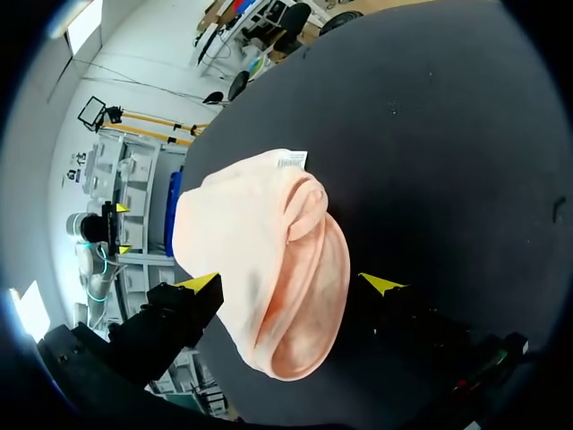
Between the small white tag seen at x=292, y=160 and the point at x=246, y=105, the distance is 19.0 centimeters.
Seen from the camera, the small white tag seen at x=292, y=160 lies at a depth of 15.9 centimeters.
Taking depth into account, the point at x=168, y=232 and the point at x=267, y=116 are 199.7 centimeters apart.
